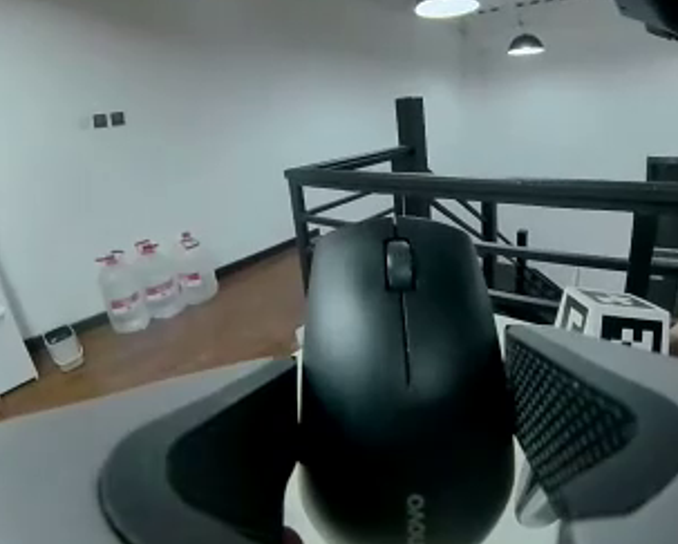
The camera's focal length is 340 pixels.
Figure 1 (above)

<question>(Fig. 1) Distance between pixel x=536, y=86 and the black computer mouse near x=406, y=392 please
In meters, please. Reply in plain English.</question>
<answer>approx 4.93 m</answer>
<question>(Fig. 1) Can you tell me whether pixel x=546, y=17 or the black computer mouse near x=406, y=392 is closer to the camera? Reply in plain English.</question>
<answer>Going with the black computer mouse near x=406, y=392.</answer>
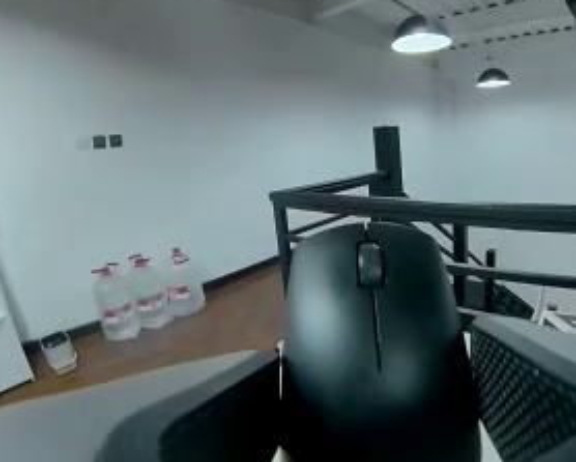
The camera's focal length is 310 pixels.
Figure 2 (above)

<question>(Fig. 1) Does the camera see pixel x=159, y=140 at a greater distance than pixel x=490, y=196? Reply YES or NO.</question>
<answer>YES</answer>
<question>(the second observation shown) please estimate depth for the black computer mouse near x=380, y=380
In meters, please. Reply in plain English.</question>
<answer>It's 0.09 m away.</answer>
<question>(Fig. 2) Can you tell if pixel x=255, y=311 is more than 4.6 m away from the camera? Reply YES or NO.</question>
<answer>NO</answer>
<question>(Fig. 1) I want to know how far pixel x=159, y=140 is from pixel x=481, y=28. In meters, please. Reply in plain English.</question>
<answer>About 4.44 m, straight-line.</answer>
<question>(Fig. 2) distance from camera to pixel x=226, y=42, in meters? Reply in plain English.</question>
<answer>Somewhere near 2.55 m.</answer>
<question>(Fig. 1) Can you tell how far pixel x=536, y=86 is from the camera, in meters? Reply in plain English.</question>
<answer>Roughly 3.52 m.</answer>
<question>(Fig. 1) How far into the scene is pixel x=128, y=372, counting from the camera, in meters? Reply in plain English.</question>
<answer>About 1.79 m.</answer>
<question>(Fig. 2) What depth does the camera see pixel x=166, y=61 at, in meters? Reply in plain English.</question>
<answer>It's roughly 2.28 m from the lens.</answer>
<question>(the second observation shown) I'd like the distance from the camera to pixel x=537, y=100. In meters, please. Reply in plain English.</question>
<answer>Depth: 3.17 m.</answer>
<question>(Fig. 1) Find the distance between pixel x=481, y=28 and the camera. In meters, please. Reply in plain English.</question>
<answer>I'd estimate 3.67 m.</answer>
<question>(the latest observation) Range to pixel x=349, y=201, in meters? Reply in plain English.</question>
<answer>Estimated at 1.28 m.</answer>
